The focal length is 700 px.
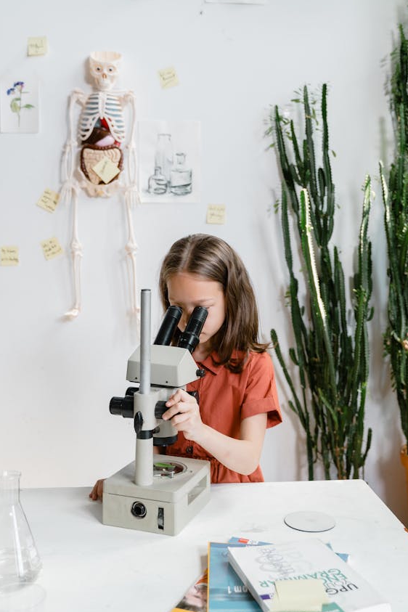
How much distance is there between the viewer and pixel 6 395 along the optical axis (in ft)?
9.19

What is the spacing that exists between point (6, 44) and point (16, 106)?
24 centimetres

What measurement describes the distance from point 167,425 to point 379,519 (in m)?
0.49

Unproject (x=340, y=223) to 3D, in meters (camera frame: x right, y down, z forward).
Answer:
(0.55, -0.33, 2.77)

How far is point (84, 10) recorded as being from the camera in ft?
8.67

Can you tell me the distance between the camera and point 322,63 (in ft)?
8.92

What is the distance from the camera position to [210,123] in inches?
107

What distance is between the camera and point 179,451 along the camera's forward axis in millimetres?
1840

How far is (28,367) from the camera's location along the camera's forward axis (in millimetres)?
2790

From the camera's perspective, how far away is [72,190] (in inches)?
107

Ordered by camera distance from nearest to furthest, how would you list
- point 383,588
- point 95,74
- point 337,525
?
point 383,588, point 337,525, point 95,74

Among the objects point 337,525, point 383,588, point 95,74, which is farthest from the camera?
point 95,74

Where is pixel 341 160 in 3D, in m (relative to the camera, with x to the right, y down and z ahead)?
(0.55, -0.58, 2.76)

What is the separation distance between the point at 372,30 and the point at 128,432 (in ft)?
6.18

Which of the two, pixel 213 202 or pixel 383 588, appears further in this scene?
pixel 213 202

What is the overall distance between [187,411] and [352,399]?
1.38m

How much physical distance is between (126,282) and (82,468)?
0.78 meters

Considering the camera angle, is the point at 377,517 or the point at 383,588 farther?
the point at 377,517

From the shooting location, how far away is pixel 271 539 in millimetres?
1389

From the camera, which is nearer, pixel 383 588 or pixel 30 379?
pixel 383 588

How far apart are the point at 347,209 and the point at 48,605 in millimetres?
2013

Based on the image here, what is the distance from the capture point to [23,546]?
1203mm

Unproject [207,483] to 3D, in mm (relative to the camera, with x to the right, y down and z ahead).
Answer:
(9, 395, 1567)
